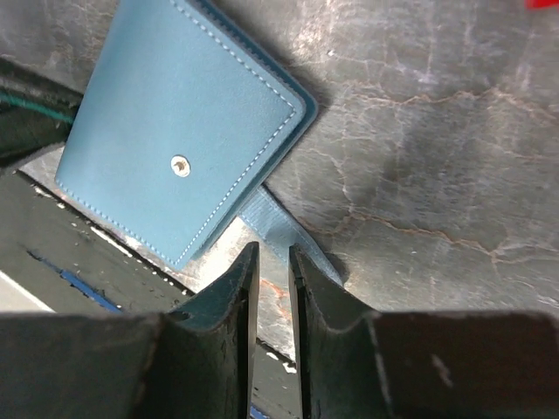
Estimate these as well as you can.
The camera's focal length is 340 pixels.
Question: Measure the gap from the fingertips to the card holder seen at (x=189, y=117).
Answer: The card holder is 0.065 m away.

